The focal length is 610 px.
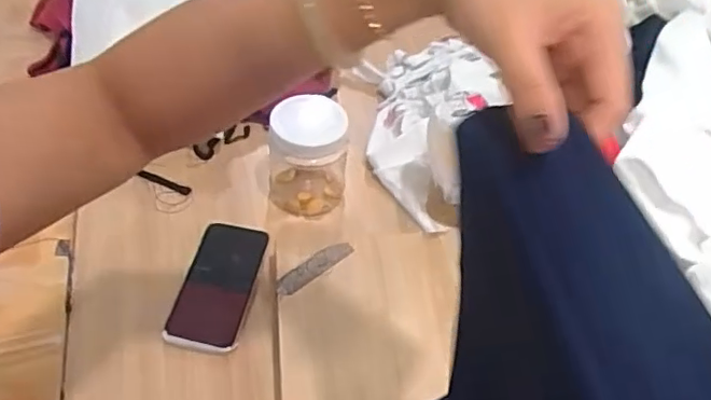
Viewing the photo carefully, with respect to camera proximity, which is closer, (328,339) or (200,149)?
(328,339)

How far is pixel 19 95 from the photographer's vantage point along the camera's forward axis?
33.5 centimetres

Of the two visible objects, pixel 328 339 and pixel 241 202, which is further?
pixel 241 202

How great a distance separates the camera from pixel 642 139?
0.73 metres

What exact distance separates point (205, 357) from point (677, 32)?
0.70m

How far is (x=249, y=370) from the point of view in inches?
24.26

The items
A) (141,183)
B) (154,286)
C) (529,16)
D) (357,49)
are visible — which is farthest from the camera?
(141,183)

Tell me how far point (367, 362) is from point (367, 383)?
2.1 centimetres

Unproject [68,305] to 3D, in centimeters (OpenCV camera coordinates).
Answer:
(-30.1, 11.1, 63.6)

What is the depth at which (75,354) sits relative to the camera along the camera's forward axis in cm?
60.7

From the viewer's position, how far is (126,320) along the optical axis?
631 mm

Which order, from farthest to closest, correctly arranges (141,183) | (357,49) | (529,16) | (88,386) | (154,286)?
1. (141,183)
2. (154,286)
3. (88,386)
4. (357,49)
5. (529,16)

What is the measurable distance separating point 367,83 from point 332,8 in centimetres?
64.1

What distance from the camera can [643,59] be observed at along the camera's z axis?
2.625 feet

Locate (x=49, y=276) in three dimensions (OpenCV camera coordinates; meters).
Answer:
(-0.331, 0.083, 0.656)

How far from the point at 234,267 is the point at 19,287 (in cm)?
22.3

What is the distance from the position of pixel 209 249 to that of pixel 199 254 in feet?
0.04

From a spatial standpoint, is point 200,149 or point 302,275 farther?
point 200,149

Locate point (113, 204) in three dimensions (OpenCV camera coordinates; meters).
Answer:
(-0.297, 0.005, 0.747)

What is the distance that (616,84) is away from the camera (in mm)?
260

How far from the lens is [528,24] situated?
0.28 meters

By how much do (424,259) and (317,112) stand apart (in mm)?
214

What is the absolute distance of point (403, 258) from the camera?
688mm
